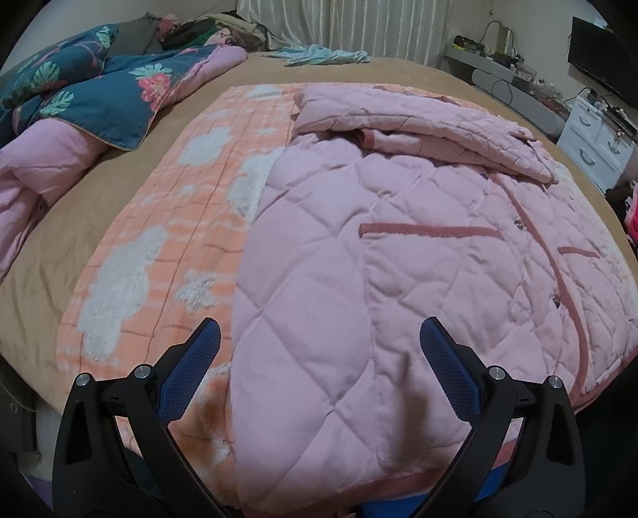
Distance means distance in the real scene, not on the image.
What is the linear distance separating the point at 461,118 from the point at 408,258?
29.0 centimetres

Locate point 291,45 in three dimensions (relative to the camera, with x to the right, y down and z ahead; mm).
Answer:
(-283, -2152, 1839)

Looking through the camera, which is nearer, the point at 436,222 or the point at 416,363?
the point at 416,363

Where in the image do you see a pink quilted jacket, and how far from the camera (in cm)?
(399, 247), 17.0 cm

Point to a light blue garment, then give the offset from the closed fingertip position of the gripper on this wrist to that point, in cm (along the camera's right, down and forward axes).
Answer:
[323,56], offset (2.3, -95.1, 73.7)

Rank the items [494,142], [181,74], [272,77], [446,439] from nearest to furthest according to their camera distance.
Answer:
[446,439] < [494,142] < [181,74] < [272,77]

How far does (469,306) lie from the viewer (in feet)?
0.458

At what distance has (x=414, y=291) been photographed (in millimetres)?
149

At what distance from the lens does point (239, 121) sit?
420 mm

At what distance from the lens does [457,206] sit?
0.213 meters

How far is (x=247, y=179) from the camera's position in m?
0.274

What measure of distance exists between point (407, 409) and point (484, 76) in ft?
8.447

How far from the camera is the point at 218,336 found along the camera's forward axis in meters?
0.107

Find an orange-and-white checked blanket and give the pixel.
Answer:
[168, 223]

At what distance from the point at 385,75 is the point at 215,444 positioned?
112.0 centimetres

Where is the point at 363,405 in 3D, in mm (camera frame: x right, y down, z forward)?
(25, 84, 116)

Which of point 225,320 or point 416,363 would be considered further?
point 225,320

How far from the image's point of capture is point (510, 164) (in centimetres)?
26.6

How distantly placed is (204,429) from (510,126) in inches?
22.81

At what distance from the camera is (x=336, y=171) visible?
0.234 m
